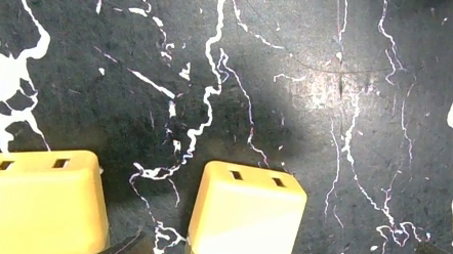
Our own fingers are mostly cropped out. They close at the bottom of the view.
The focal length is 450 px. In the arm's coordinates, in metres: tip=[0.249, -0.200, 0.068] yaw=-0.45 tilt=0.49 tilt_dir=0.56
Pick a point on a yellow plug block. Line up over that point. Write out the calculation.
Yellow plug block: pixel (249, 207)
Spot straight below the gripper: (260, 206)
Error right in the picture ≈ -0.004 m
Error up in the picture ≈ 0.000 m
Picture right, in the arm's axes = (cos(yaw), sin(yaw)) = (cos(-0.45), sin(-0.45)) = (0.900, -0.435)
Picture up, in the arm's axes = (-sin(yaw), cos(yaw)) = (0.435, 0.900)
Move = error right * picture right + error up * picture up = -0.004 * (0.900, -0.435) + 0.000 * (0.435, 0.900) = (-0.004, 0.002) m
Target = tip + move = (0.249, -0.200) + (-0.004, 0.002) = (0.245, -0.198) m
Length of the move = sqrt((-0.004)^2 + 0.002^2) = 0.004 m
Already lined up (within 0.02 m)? 0.004 < 0.02, so yes
